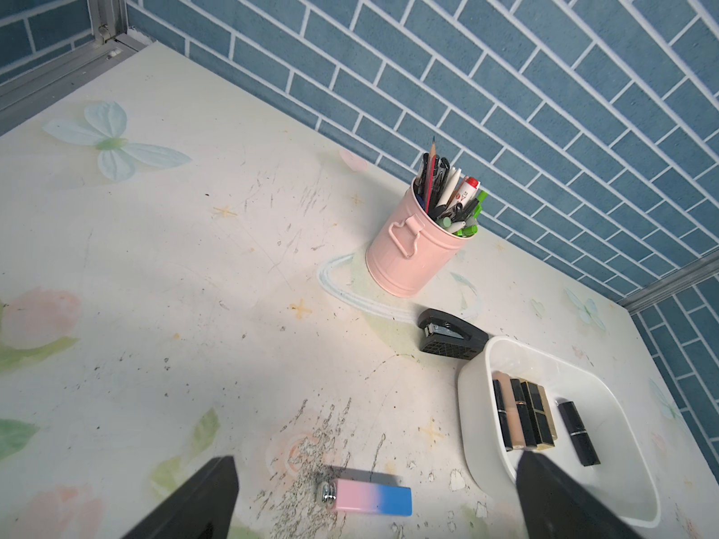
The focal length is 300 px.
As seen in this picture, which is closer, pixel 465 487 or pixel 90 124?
pixel 465 487

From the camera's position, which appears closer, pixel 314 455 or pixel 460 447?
pixel 314 455

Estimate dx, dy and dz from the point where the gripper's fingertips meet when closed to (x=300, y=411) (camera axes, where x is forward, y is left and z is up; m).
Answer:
(0.172, 0.057, -0.062)

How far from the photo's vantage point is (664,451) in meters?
0.483

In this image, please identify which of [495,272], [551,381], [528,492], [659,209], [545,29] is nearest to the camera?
[528,492]

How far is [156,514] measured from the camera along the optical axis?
0.070 m

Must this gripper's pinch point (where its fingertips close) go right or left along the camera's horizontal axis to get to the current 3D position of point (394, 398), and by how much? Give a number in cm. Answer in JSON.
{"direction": "right", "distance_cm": 3.2}

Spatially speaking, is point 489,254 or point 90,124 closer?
point 90,124

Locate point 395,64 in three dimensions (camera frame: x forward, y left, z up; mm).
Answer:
(484, -57, 295)

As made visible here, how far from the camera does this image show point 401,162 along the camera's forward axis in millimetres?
588

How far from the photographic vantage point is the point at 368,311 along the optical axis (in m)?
0.360

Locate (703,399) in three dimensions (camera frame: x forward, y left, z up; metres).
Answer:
(0.588, -0.735, -0.258)

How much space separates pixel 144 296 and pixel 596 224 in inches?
31.20

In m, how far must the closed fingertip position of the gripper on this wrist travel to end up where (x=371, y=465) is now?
0.204

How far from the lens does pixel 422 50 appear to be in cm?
46.7

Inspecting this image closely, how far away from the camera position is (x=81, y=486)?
18.6 cm

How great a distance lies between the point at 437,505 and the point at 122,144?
467 mm

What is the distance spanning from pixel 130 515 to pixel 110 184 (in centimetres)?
26.8

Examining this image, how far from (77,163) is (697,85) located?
79.9 cm

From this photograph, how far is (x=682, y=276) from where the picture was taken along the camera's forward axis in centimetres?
67.7

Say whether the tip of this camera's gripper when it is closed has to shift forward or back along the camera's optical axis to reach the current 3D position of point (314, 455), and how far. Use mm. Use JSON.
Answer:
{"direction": "forward", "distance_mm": 158}

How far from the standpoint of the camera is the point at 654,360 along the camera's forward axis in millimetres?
687

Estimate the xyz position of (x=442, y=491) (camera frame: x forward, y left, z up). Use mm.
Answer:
(276, -81, -202)

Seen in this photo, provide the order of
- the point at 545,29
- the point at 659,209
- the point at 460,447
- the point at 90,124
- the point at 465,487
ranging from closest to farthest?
the point at 465,487, the point at 460,447, the point at 90,124, the point at 545,29, the point at 659,209

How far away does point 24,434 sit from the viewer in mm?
189

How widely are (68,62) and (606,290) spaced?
1107mm

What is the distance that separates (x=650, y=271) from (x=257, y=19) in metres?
0.952
